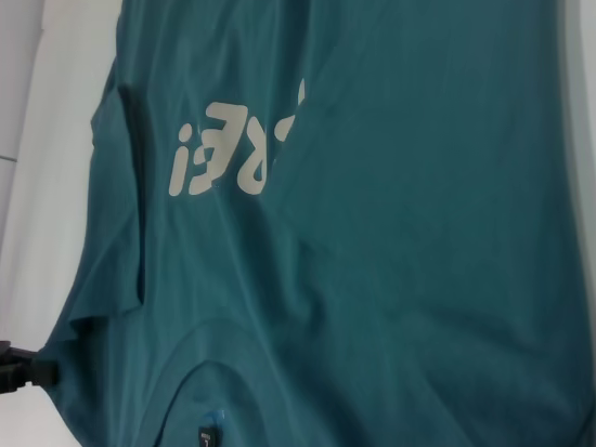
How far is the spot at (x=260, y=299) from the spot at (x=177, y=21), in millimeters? 272
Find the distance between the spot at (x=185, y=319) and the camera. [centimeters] 39.4
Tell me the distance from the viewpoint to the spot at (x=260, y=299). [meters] 0.328
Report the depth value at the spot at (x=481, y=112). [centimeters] 23.5
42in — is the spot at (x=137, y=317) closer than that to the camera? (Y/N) Y
